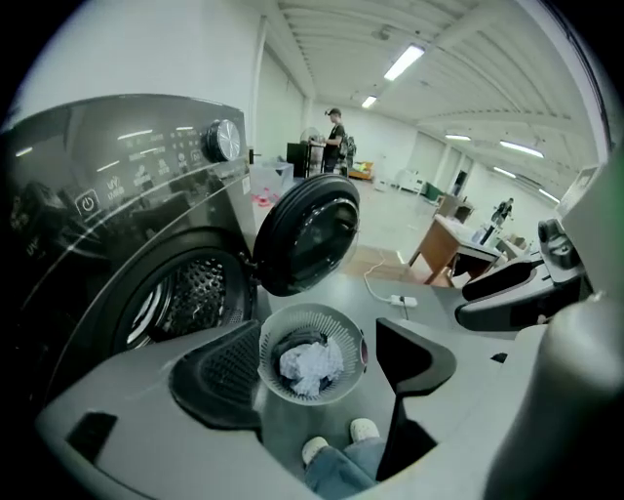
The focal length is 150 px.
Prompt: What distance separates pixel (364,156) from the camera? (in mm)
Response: Approx. 4717 millimeters.

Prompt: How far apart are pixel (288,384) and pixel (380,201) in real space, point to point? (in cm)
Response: Approx. 403.5 centimeters.

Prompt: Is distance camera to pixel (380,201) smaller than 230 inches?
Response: Yes.

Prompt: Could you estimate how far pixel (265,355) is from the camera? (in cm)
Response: Approx. 46.2 centimeters.

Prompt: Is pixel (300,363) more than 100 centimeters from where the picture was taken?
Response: No.

